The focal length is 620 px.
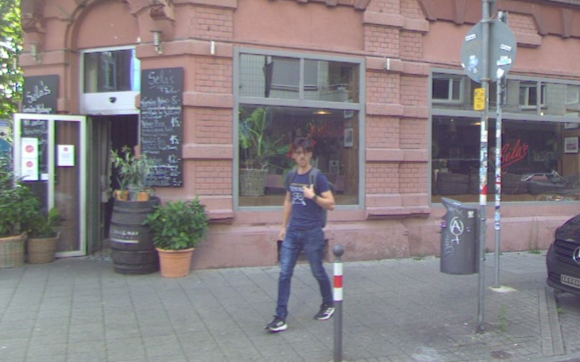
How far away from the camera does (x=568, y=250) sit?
6.45 metres

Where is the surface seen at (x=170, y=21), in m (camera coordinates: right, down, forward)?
(-1.65, -2.15, 9.00)

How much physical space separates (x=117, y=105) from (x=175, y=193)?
2.26 meters

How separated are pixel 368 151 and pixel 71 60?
4.75m

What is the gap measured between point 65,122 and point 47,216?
138 centimetres

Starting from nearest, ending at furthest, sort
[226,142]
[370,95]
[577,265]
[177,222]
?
[577,265] < [177,222] < [226,142] < [370,95]

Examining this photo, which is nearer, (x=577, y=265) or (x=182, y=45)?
(x=577, y=265)

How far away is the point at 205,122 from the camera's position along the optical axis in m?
9.01

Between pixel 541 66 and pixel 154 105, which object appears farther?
pixel 541 66

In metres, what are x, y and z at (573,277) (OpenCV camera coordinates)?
(3.03, 0.99, 6.33)

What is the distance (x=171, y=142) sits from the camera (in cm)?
892

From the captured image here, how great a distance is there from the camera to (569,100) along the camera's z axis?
456 inches

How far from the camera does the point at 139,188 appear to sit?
8505mm

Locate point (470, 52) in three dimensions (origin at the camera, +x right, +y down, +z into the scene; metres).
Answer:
(1.78, -1.23, 5.92)

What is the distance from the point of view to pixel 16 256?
932 cm

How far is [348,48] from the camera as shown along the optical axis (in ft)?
31.7

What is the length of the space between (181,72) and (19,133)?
264 cm

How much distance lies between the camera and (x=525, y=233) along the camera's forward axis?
10.7m

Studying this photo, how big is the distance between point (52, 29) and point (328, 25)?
13.8ft

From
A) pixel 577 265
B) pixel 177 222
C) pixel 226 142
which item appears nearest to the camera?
pixel 577 265

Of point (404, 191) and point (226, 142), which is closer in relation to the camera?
point (226, 142)

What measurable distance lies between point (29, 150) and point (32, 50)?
153 cm

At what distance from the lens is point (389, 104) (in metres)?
9.80
